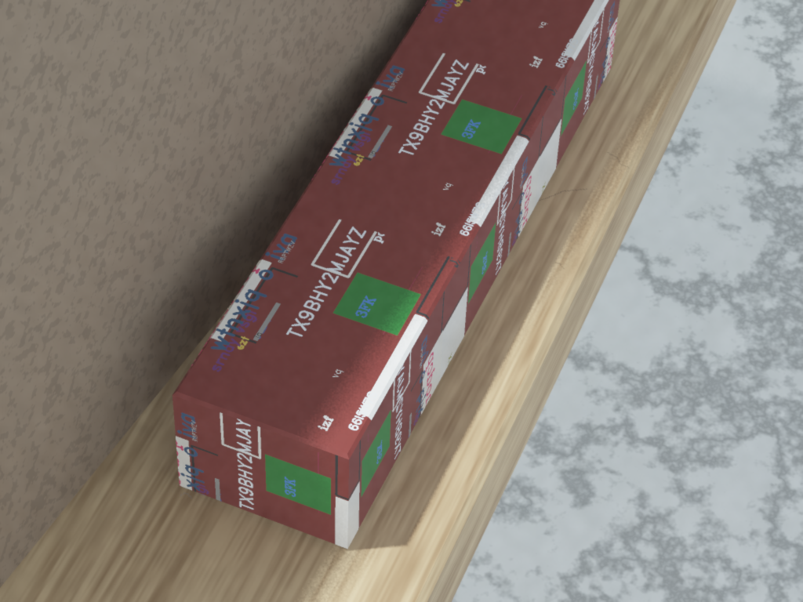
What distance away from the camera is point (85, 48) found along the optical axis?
0.452 metres

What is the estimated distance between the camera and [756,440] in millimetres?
1536

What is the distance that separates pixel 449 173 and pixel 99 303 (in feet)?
0.333

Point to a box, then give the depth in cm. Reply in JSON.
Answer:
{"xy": [387, 261], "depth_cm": 53.8}

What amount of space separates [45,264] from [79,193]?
0.017m

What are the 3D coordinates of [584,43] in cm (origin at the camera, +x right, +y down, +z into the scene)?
(4.9, -6.8, 59.3)

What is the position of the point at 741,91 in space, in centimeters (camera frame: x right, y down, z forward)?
(26.9, -16.6, 176.5)

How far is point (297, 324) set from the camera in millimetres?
524

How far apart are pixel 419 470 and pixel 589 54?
0.132 metres

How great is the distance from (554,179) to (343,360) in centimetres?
11.6

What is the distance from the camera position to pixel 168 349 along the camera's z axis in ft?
1.810

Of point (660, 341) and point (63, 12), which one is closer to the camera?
point (63, 12)

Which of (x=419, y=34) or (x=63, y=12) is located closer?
(x=63, y=12)

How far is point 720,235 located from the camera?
166.1 cm

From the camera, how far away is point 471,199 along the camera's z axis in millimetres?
553

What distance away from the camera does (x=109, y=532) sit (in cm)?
52.8

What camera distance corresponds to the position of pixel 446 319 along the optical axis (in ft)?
1.790

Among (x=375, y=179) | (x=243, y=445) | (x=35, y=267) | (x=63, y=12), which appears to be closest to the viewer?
(x=63, y=12)
